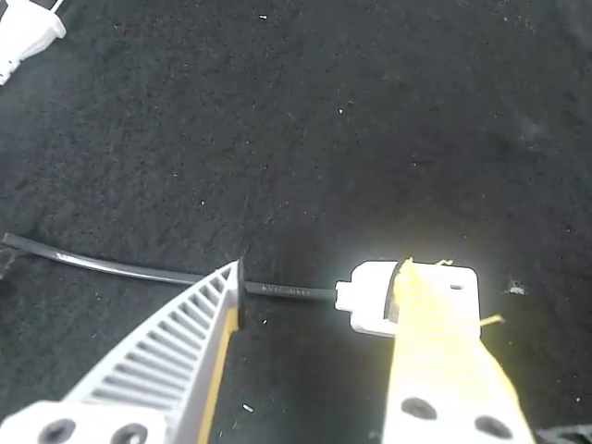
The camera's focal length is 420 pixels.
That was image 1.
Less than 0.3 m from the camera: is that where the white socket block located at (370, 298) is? Yes
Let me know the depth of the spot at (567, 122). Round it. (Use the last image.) 0.23 m
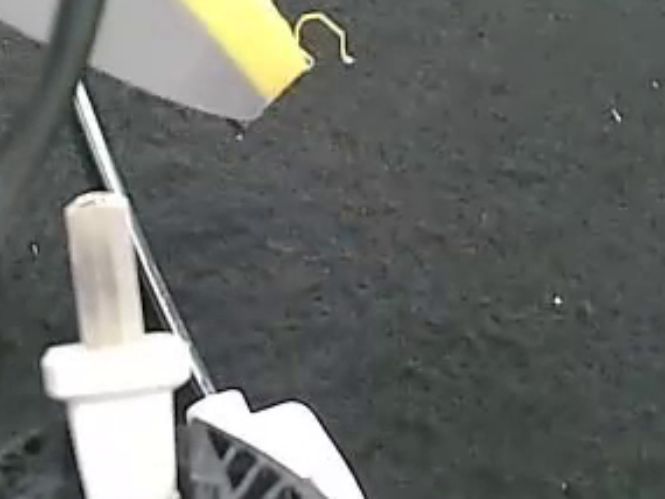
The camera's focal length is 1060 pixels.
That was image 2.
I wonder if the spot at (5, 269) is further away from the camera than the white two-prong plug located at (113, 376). Yes
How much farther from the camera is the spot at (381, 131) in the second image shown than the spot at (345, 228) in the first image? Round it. 0.06 m
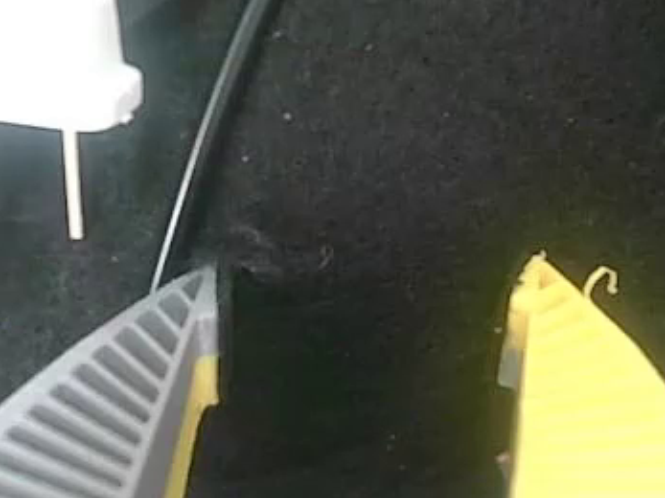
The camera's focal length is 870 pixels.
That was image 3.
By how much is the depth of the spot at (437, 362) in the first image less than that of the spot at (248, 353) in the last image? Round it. 0.04 m
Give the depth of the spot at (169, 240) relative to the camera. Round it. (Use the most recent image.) 0.11 m
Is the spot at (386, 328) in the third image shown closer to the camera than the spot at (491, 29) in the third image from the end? Yes
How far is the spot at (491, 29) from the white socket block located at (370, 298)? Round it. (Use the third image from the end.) 0.18 m
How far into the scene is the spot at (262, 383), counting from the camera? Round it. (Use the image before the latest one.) 0.21 m
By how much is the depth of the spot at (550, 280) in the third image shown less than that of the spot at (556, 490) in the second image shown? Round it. 0.10 m
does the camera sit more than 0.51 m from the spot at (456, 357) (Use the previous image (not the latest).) No
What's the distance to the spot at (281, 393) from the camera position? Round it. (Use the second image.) 0.21 m
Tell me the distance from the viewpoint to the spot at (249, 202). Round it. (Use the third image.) 0.11 m
